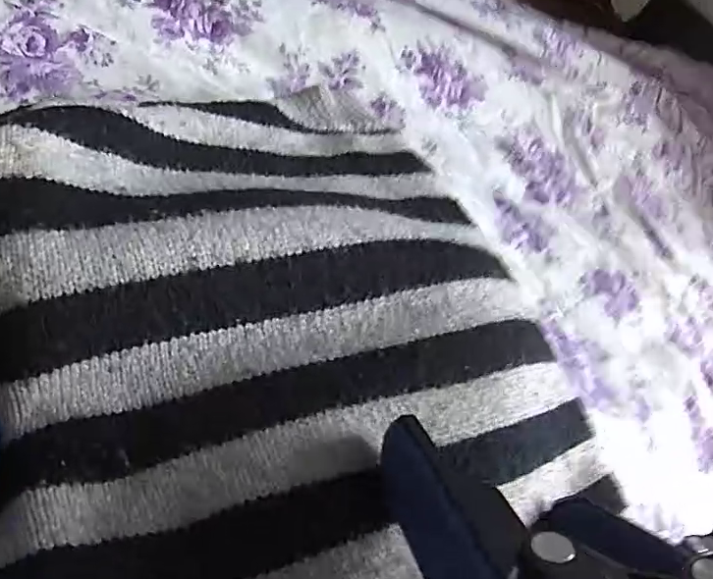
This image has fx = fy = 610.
- How far is pixel column 264, row 1 from me, looking through this camera? Use inches. A rough figure will do. Just the number.
= 11
- How far from the camera would you say pixel column 139, row 529 is? Use inches. A rough figure will do. Just the number.
= 4
- Which one's further back, pixel column 66, row 386 or pixel column 303, row 54?
= pixel column 303, row 54
- Depth of pixel column 126, row 398 from the viewer? Use inches. A rough figure will do. Just the number.
= 4
- What's the camera's distance to pixel column 268, row 389? Use inches. A rough figure will do. Just the number.
= 5
- How far would I have to move to get from pixel column 139, row 529 to pixel column 264, row 1 in a straight line? Use inches. A rough figure will do. Just the number.
= 11
